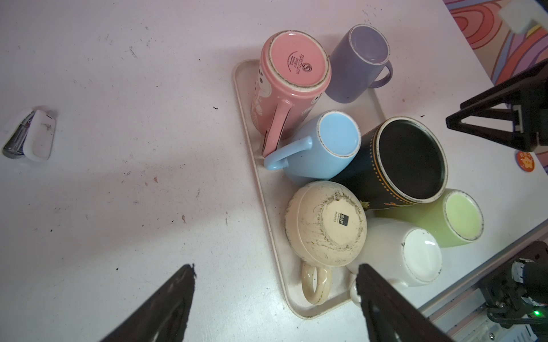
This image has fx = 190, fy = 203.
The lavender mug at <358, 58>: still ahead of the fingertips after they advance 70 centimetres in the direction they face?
No.
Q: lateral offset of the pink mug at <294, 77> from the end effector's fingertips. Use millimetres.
Just about 23 millimetres right.
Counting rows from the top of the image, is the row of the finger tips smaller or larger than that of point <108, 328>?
The row number is smaller for the finger tips.
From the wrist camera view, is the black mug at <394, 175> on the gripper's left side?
No.
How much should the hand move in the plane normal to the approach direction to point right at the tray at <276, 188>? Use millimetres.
Shift 5 millimetres right and 71 millimetres down.
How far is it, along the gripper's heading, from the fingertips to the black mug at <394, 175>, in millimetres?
Close to 132 millimetres.
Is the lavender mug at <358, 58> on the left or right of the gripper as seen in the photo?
I'm going with right.
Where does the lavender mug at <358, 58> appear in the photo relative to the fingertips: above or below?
The lavender mug at <358, 58> appears above the fingertips in the photo.
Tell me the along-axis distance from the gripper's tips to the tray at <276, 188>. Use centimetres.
19.1 centimetres ahead.
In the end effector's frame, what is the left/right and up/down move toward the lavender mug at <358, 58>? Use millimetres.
Move 130 millimetres right and 96 millimetres up.
